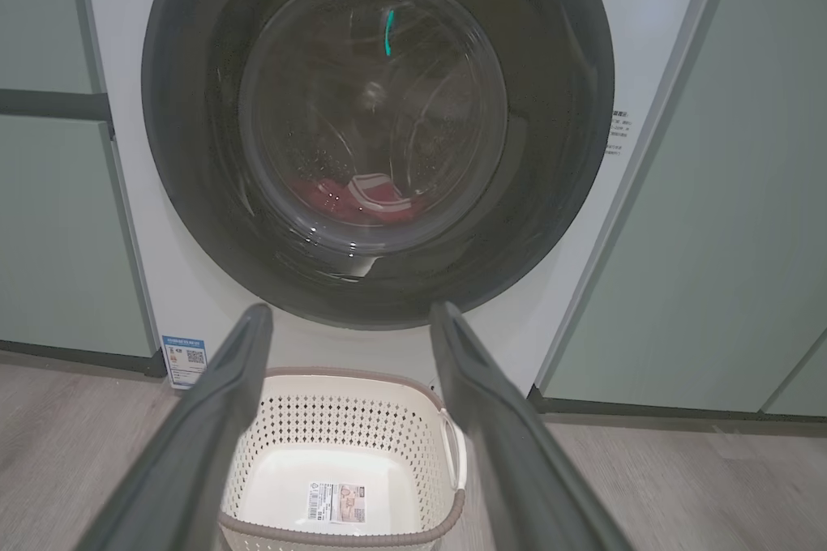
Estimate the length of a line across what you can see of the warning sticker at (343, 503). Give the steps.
True size ~ 8.7 cm
Edge pixels: (307, 501), (364, 505)
Size in the image = sqrt((364 - 307)**2 + (505 - 501)**2) = 57 px
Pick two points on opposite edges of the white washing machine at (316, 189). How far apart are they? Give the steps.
True size ~ 65.1 cm
Edge pixels: (124, 189), (627, 189)
Size in the image = 627 - 124 = 503 px
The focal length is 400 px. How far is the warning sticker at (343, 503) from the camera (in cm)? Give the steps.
Depth = focal length * true size / size in the image = 400 * 8.7 / 57 = 61.1 cm
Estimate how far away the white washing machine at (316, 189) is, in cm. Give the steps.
Depth = focal length * true size / size in the image = 400 * 65.1 / 503 = 51.8 cm
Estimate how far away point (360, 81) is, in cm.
48.7
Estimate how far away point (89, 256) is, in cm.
59.4
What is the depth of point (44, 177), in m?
0.53
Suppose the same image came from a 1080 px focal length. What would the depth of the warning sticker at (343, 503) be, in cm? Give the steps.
Depth = focal length * true size / size in the image = 1080 * 8.7 / 57 = 164.8 cm
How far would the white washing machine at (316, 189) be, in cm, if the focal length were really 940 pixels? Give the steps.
Depth = focal length * true size / size in the image = 940 * 65.1 / 503 = 121.7 cm
